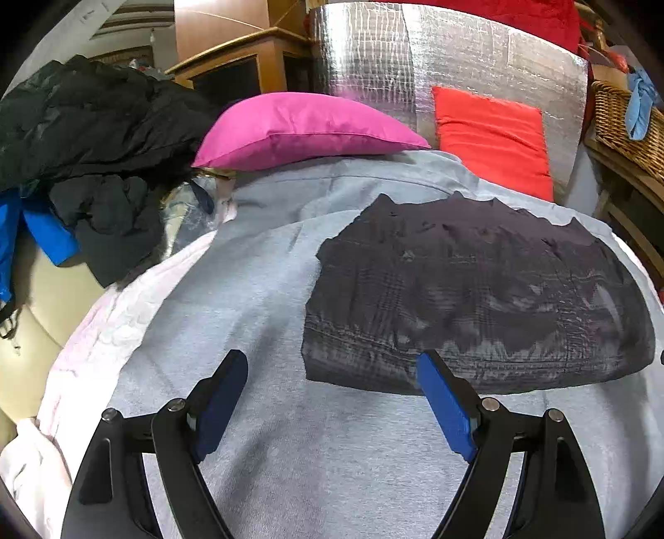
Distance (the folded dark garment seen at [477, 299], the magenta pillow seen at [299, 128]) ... 13 inches
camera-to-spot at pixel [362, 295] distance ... 8 inches
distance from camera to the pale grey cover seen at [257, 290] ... 12 inches
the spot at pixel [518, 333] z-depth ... 7 inches
